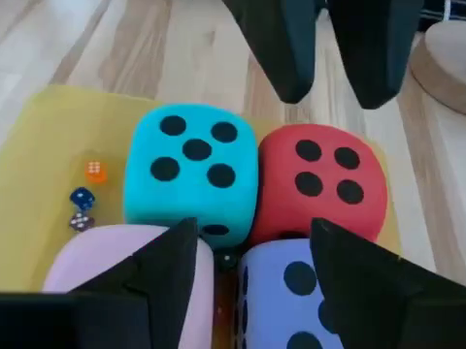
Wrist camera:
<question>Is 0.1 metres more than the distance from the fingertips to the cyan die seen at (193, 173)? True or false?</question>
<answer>True</answer>
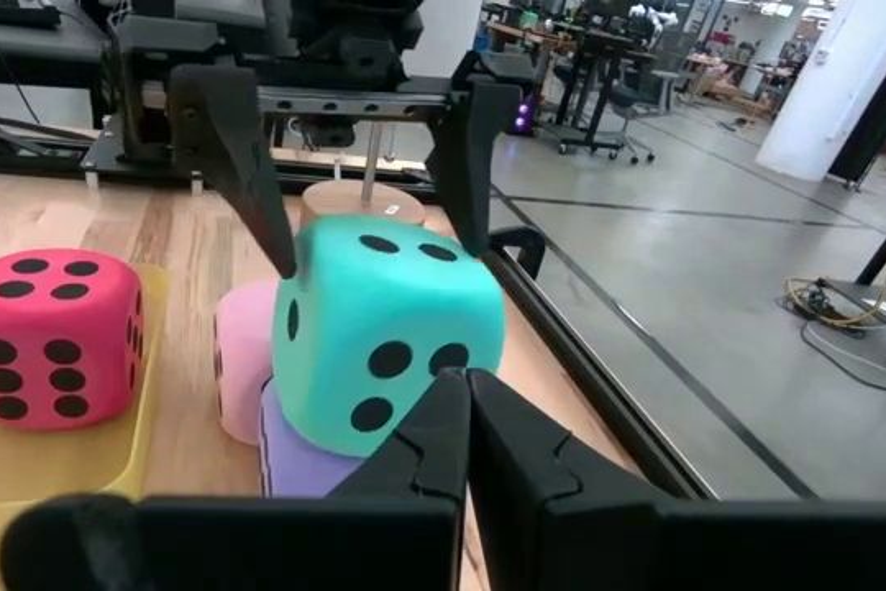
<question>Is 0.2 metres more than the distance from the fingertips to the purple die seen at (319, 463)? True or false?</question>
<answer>True</answer>
